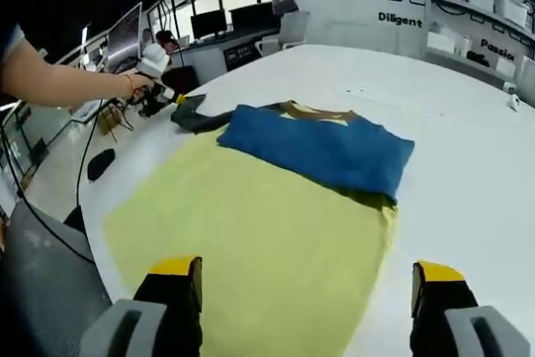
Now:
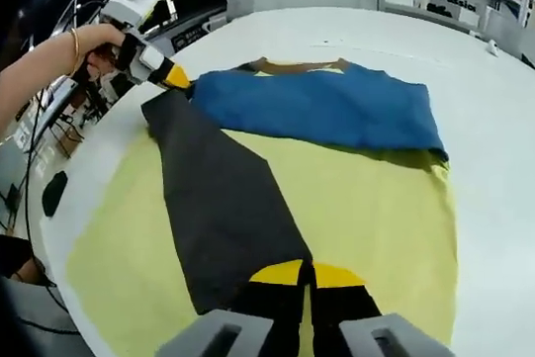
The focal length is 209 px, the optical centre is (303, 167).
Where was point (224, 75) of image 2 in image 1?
[256, 112]
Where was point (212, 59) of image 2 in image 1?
[253, 90]
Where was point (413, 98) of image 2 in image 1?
[391, 154]
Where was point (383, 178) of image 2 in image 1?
[341, 209]
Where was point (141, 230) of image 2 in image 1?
[175, 207]
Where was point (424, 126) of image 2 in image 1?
[388, 177]
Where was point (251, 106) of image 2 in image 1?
[270, 141]
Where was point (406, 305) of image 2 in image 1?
[326, 295]
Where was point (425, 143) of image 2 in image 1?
[381, 190]
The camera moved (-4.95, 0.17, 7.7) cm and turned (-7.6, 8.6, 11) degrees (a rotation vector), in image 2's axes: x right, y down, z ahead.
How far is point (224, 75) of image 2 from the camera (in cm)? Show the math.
Match in image 1: (256, 112)
Lens distortion: too large to triangulate
Estimated depth ≈ 24.4 cm
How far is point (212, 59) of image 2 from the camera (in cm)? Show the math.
Match in image 1: (253, 90)
Lens distortion: too large to triangulate
Estimated depth ≈ 37.6 cm
